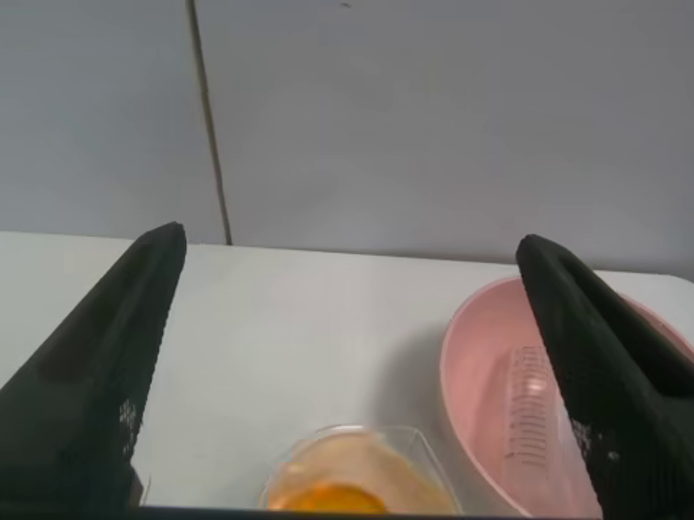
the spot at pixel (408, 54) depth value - 253mm
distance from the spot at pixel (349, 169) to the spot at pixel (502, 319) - 139mm
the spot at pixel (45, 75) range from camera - 262mm
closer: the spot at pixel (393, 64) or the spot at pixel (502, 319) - The spot at pixel (393, 64)
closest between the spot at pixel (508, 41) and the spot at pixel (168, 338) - The spot at pixel (508, 41)
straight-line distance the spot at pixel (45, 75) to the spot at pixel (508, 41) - 259mm
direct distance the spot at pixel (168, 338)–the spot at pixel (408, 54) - 240mm
